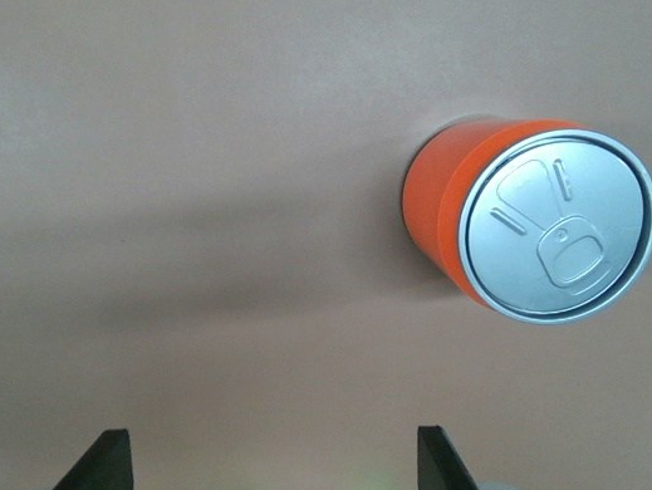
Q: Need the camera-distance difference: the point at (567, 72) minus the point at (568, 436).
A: -116 millimetres
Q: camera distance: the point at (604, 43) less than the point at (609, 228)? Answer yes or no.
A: no
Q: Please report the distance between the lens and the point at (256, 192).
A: 592 millimetres
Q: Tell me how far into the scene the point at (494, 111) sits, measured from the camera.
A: 578 millimetres
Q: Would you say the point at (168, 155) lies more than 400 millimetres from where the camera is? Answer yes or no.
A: yes
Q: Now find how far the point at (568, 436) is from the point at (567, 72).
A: 487 millimetres
